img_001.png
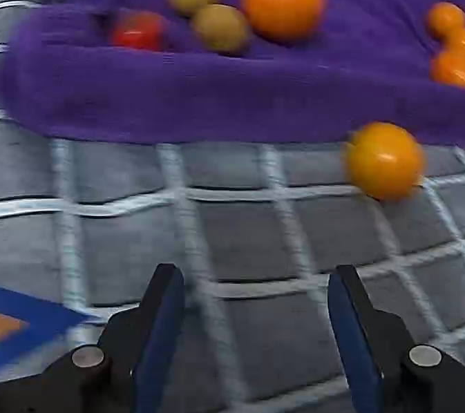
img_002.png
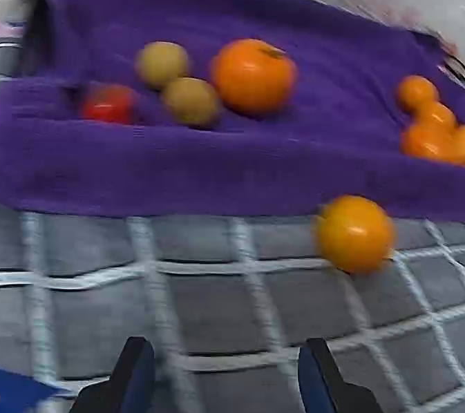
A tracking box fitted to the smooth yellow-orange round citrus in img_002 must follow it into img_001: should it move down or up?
up
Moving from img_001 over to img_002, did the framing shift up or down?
up
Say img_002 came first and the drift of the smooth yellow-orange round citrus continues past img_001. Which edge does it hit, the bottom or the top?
the top
